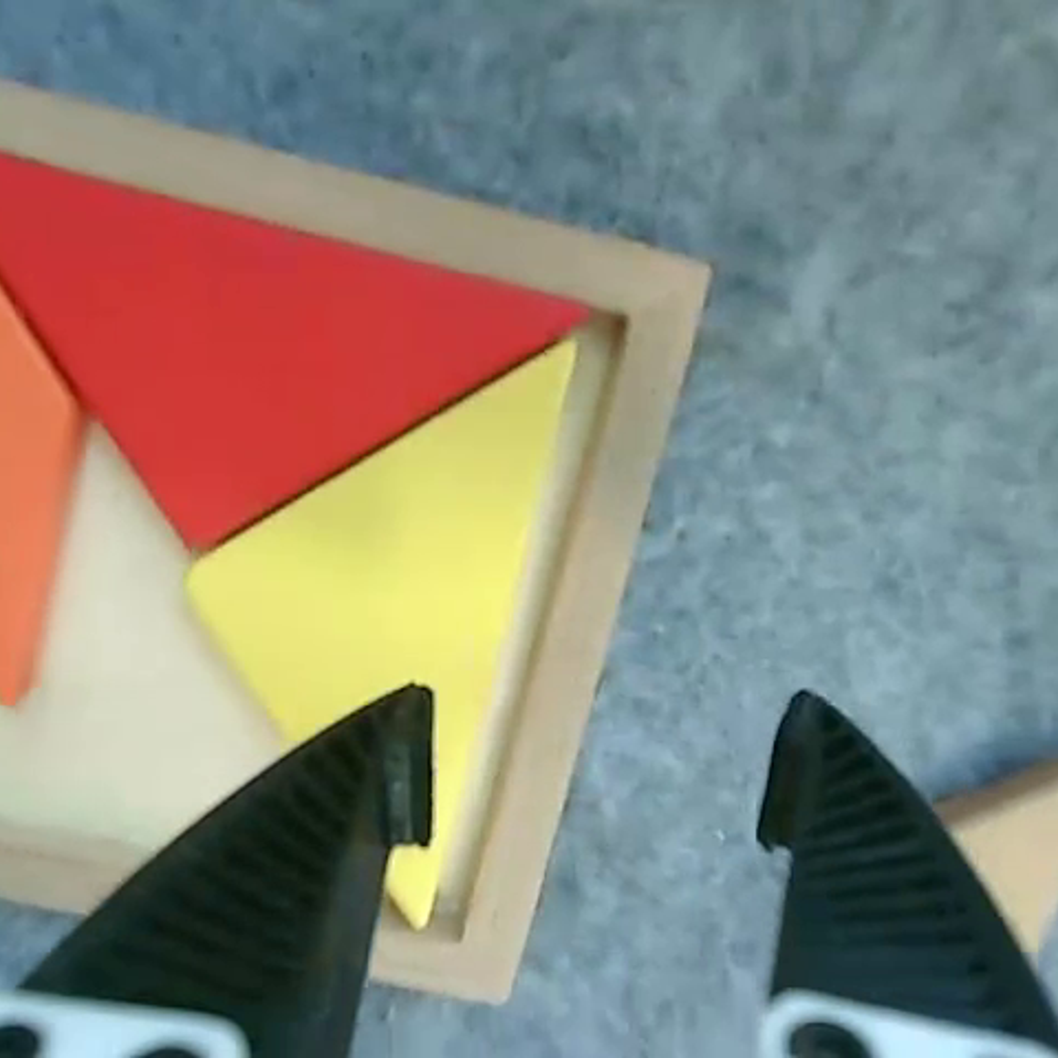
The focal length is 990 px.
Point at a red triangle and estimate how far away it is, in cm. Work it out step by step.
Location: (234, 331)
Endpoints: (176, 523), (254, 220)
Size in pixels = √((254 - 176)² + (523 - 220)²) = 313 px
Real size ≈ 4.5 cm
Depth = focal length · real size / size in pixels = 990 · 4.5 / 313 = 14.2 cm
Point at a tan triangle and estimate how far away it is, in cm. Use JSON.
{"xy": [1037, 827], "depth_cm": 15.7}
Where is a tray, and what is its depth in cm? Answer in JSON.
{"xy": [300, 203], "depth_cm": 13.9}
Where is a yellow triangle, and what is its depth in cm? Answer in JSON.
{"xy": [397, 574], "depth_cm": 14.8}
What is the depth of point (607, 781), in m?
0.16
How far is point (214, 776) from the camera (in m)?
0.16
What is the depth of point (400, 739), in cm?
11.1
